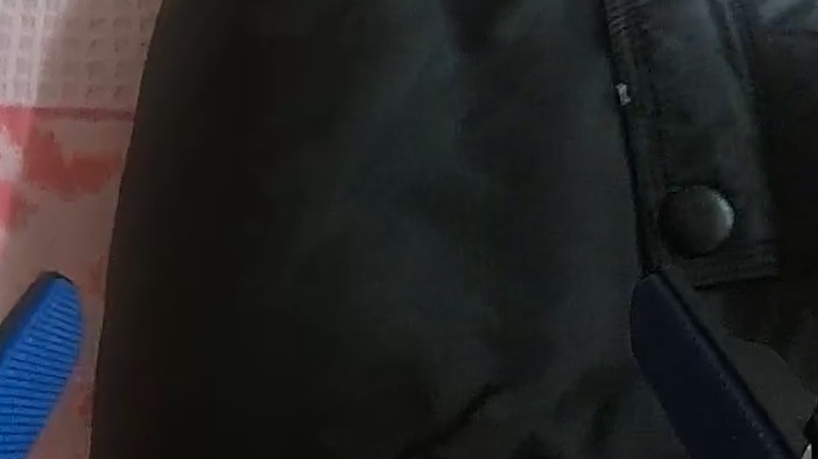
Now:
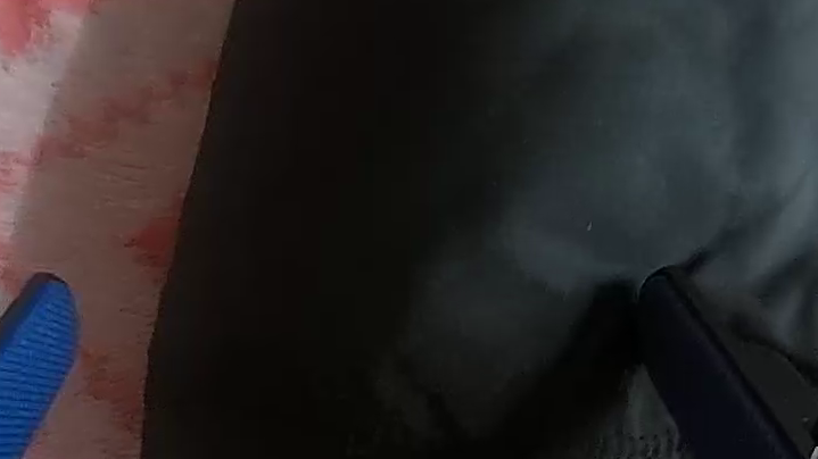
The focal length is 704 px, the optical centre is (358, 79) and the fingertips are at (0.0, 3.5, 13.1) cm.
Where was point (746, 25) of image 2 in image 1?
[510, 181]
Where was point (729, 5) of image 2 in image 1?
[490, 166]
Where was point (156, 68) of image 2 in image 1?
[78, 267]
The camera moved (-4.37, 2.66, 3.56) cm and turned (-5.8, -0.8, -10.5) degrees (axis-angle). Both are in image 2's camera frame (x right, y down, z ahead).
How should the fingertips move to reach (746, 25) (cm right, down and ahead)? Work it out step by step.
Match in image 1: (510, 181)
Lens distortion: too large to triangulate
Depth ≈ 13.7 cm
Right of the camera ≈ 8.5 cm
Down from the camera ≈ -1.2 cm
Offset = (right, down, depth) − fingertips = (8.5, -1.2, 13.7) − (0.0, 3.5, 13.1) = (8.5, -4.7, 0.6) cm
Between the fingers? no
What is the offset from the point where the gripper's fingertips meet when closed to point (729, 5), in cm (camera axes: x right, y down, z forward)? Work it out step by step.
Match in image 1: (490, 166)
Lens distortion: too large to triangulate
Depth ≈ 13.8 cm
Right of the camera ≈ 8.1 cm
Down from the camera ≈ -1.6 cm
Offset = (right, down, depth) − fingertips = (8.1, -1.6, 13.8) − (0.0, 3.5, 13.1) = (8.1, -5.1, 0.7) cm
Between the fingers? no
